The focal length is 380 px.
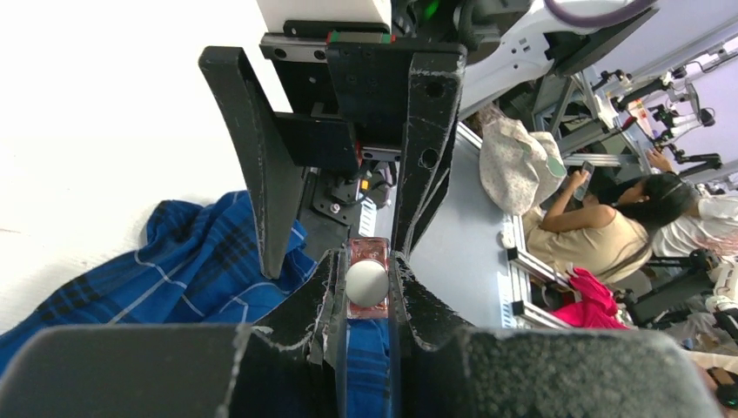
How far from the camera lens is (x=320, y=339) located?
0.218 feet

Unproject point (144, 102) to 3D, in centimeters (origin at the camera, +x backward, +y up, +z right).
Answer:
(-42.7, 12.6, -26.1)

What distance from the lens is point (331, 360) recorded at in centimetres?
7.0

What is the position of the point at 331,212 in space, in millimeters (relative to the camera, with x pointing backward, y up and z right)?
(-540, 0, -60)

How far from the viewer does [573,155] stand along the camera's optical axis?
2.661 metres

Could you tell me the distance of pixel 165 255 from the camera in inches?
13.55

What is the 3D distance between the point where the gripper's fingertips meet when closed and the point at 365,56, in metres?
0.088

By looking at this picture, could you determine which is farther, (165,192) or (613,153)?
(613,153)

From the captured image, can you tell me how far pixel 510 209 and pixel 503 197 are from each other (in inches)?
1.38

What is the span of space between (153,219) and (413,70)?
0.326 meters

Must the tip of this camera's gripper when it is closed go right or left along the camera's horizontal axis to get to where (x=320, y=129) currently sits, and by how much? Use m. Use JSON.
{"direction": "left", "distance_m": 0.028}

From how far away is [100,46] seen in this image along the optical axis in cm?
41.7

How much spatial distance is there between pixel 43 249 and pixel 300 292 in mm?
345

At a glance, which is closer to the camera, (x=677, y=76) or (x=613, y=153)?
(x=677, y=76)

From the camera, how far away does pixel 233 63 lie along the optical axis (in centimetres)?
16.5

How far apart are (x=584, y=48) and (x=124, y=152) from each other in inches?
19.90

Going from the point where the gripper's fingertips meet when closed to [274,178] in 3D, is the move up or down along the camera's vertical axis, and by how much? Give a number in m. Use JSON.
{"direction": "up", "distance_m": 0.037}

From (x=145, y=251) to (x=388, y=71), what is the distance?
0.967ft

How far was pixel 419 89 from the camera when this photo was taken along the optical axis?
156 millimetres

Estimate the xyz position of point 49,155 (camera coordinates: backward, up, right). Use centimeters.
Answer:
(-34.9, 5.3, -30.3)

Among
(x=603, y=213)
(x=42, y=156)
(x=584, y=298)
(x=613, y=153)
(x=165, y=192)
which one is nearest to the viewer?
(x=42, y=156)

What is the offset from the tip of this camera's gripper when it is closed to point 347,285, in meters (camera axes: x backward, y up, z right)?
(0.034, -0.004, -0.006)

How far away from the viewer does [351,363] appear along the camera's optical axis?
0.332 m

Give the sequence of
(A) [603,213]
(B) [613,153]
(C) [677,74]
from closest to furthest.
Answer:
(A) [603,213] < (C) [677,74] < (B) [613,153]

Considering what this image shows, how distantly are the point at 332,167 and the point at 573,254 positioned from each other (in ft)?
4.596

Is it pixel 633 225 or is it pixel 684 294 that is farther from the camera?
pixel 633 225

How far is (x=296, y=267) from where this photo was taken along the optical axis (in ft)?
1.318
